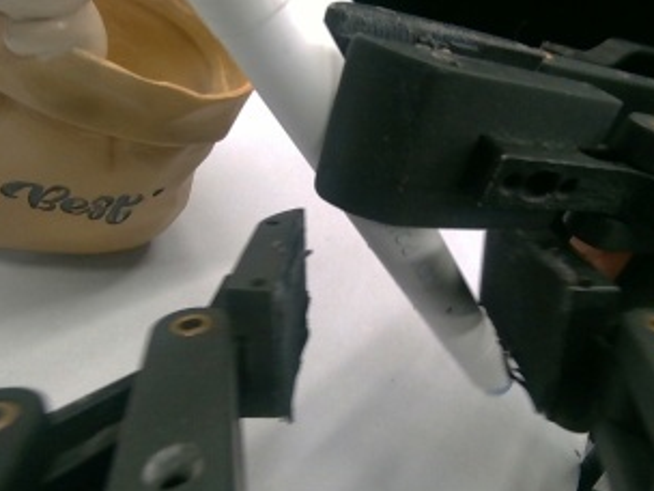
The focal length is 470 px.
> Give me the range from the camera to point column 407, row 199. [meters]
0.064 m
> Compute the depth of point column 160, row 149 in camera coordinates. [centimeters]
12.8 cm
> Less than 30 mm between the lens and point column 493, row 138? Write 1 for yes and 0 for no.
0
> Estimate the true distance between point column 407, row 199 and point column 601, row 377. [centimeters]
4.1 cm
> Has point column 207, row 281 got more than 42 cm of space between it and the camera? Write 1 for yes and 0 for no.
0
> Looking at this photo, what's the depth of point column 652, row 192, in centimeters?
6.1 cm
